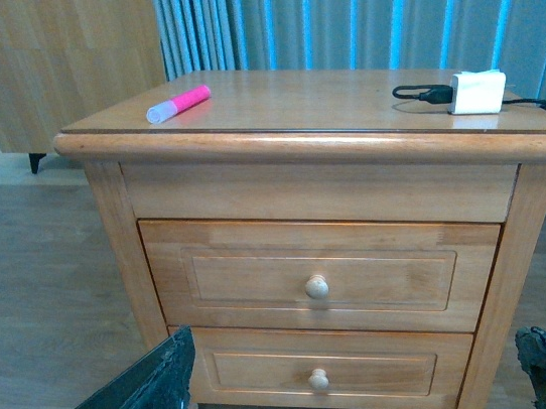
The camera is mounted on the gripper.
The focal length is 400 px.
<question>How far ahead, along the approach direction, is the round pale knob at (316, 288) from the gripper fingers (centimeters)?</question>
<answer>27.1 cm</answer>
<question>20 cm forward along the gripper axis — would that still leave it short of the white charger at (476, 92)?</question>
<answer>Yes</answer>
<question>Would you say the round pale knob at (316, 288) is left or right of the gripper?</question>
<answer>Left</answer>
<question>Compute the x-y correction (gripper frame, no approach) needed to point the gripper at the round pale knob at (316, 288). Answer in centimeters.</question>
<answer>Left by 1.1 cm and down by 18.2 cm</answer>
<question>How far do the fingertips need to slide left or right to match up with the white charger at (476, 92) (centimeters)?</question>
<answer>Right by 14.4 cm</answer>
